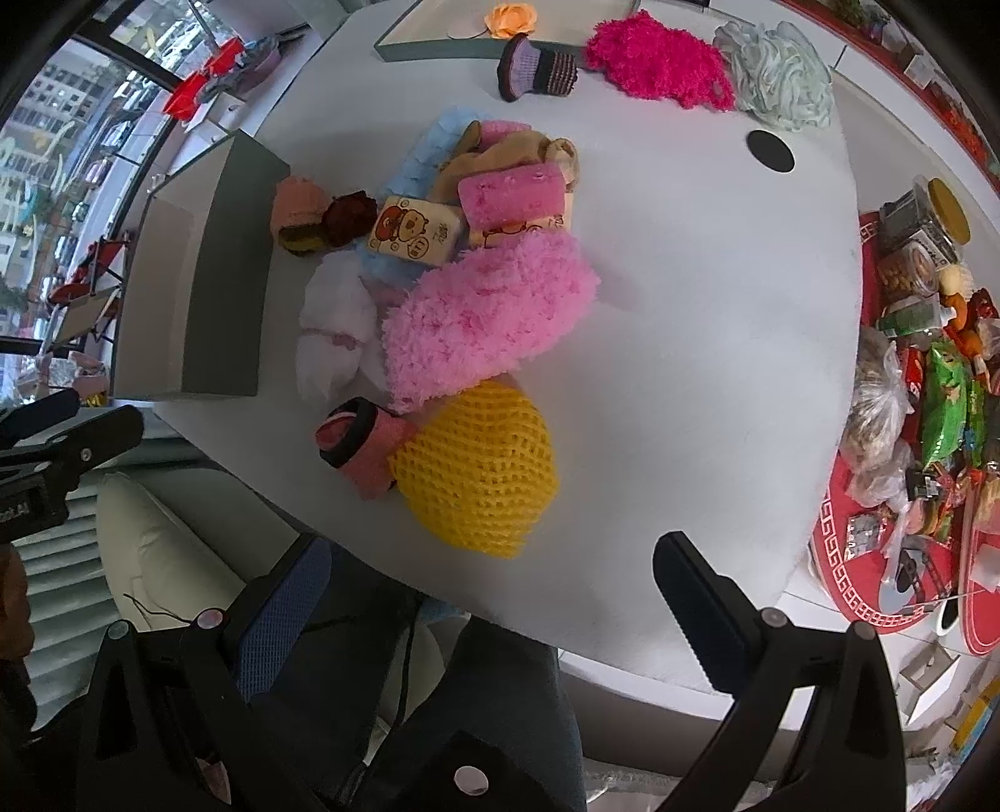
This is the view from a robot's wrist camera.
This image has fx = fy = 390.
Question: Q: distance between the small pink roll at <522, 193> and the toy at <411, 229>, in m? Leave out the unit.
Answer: 0.102

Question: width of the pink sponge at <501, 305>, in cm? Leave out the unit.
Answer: 8.1

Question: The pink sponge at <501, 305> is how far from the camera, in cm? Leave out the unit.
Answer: 22.4

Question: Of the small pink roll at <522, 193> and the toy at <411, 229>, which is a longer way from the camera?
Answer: toy

